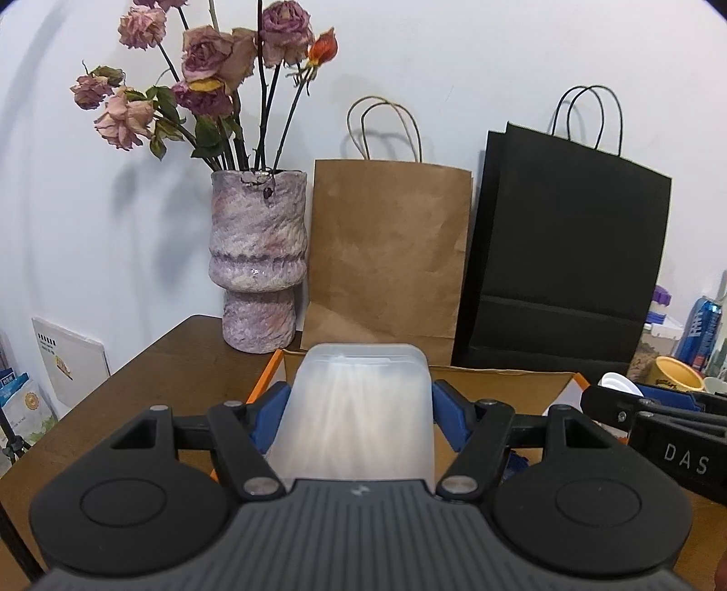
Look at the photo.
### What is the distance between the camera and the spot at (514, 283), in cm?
36.0

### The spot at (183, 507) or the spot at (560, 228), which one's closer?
spot at (183, 507)

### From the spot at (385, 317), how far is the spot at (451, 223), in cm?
14.5

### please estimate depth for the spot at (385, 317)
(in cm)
43.4

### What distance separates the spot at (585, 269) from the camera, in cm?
33.8

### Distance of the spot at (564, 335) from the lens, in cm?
36.7

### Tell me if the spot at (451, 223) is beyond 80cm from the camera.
no

